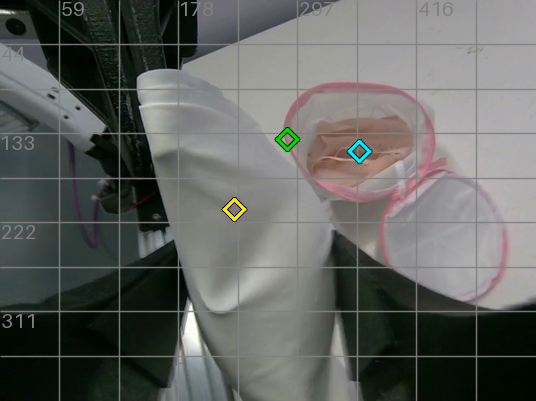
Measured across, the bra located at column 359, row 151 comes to 14 centimeters.
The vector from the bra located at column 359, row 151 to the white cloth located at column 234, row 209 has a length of 37 centimeters.
